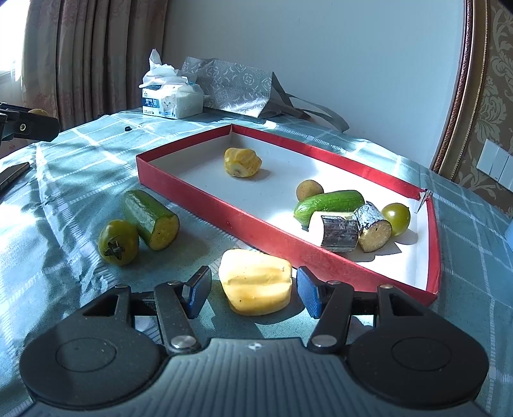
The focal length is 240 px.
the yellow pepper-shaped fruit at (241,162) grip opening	0.05 m
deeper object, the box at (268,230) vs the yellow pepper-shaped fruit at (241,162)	the yellow pepper-shaped fruit
